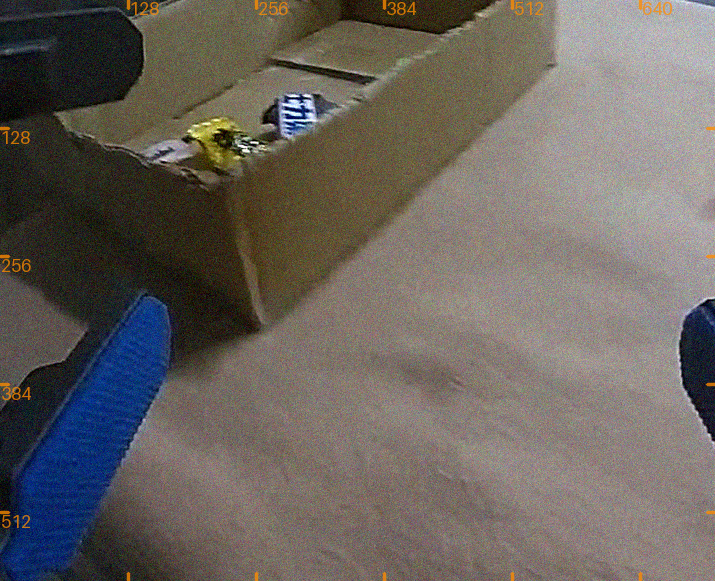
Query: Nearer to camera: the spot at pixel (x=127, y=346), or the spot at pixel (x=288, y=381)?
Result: spot at pixel (x=127, y=346)
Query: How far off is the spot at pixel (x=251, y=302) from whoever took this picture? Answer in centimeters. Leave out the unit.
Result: 22.1
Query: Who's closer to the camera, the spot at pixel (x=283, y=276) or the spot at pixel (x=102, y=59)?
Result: spot at pixel (x=102, y=59)
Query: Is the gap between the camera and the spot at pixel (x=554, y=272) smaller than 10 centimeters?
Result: No
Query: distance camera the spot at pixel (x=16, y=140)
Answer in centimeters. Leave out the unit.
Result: 43.2
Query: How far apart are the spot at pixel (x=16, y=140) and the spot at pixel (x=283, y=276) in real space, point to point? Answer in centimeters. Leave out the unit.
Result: 31.2
